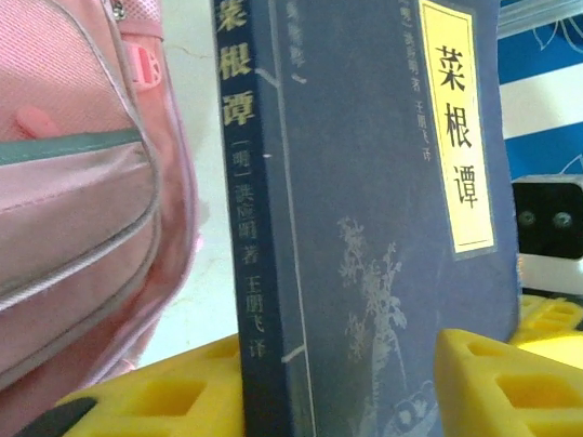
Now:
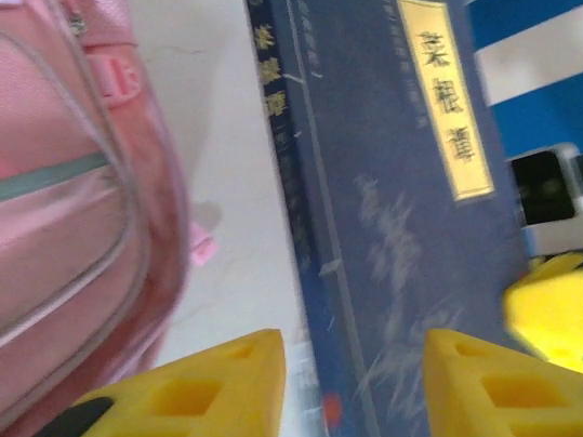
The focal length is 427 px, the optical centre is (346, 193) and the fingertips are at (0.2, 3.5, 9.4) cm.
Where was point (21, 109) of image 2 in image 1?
[69, 77]
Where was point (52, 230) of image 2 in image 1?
[90, 192]
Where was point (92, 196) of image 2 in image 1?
[126, 167]
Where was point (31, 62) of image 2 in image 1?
[81, 36]
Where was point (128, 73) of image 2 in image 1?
[152, 63]
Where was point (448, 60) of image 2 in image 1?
[464, 83]
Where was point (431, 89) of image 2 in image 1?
[442, 115]
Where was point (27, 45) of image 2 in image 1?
[79, 21]
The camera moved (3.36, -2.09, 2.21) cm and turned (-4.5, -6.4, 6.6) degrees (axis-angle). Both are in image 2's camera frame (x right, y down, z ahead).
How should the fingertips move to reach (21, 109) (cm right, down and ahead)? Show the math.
Match in image 1: (69, 77)
Lens distortion: small
Without the rotation = (69, 77) rotated by (4.5, 6.4, -6.6) degrees = (115, 78)
Disparity in x = 115 - 21 = 94 px
Pixels from centre = 115 - 346 = -231 px
Depth = (focal length * move right - pixels from centre * move ahead) / disparity = (427 * 3.36 - (-231) * 2.21) / 94 = (1434.72 - (-510.51)) / 94 = 1945.23 / 94 = 20.7 cm
Right of the camera ~ -16.0 cm
Down from the camera ~ -4.1 cm
Offset = (right, down, depth) - fingertips = (-16.0, -4.1, 20.7) - (0.2, 3.5, 9.4) = (-16.2, -7.6, 11.3) cm
Is that point where the fingertips would close? no
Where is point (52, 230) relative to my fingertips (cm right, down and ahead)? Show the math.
Match in image 1: (90, 192)
Lens distortion: small
Without the rotation = (90, 192) rotated by (4.5, 6.4, -6.6) degrees = (150, 185)
Disparity in x = 150 - 52 = 98 px
Pixels from centre = 150 - 346 = -196 px
Depth = (focal length * move right - pixels from centre * move ahead) / disparity = (427 * 3.36 - (-196) * 2.21) / 98 = (1434.72 - (-433.16)) / 98 = 1867.88 / 98 = 19.1 cm
Right of the camera ~ -13.4 cm
Down from the camera ~ 1.7 cm
Offset = (right, down, depth) - fingertips = (-13.4, 1.7, 19.1) - (0.2, 3.5, 9.4) = (-13.6, -1.8, 9.7) cm
Is that point where the fingertips would close? no
